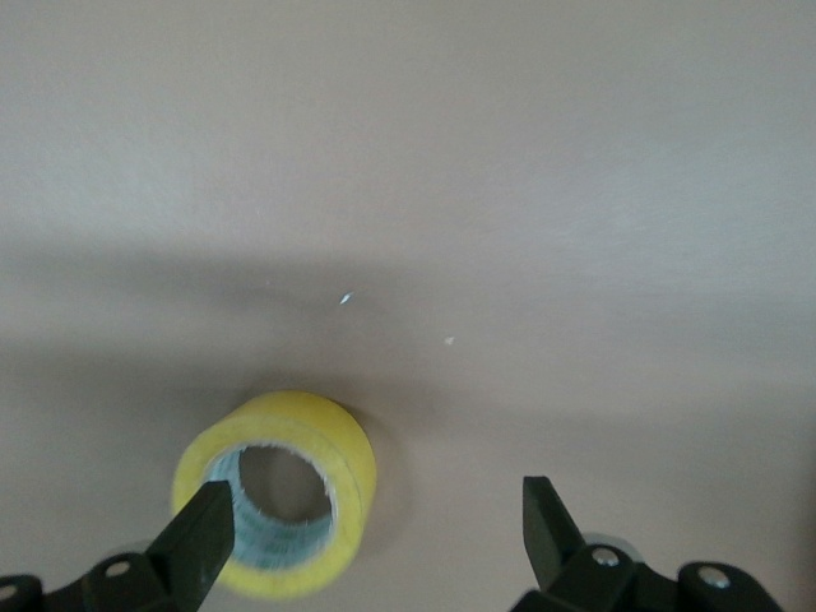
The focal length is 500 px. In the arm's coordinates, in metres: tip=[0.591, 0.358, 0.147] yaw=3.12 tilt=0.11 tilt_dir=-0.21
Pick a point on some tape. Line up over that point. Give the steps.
Tape: pixel (282, 560)
Spot straight below the gripper: (415, 384)
Gap right in the picture ≈ -0.070 m
Gap up in the picture ≈ -0.088 m
Picture right, in the arm's axes = (cos(yaw), sin(yaw)) = (cos(3.12), sin(3.12)) = (-1.000, 0.022)
Picture up, in the arm's axes = (-sin(yaw), cos(yaw)) = (-0.022, -1.000)
Move = gap right × picture right + gap up × picture up = -0.070 × (-1.000, 0.022) + (-0.088) × (-0.022, -1.000) = (0.072, 0.086) m
New position = tip + move = (0.591, 0.358) + (0.072, 0.086) = (0.663, 0.444) m
Distance to move = √(0.072² + 0.086²) = 0.112 m
Lined up to begin with (within 0.02 m)? 0.112 ≥ 0.02, so no
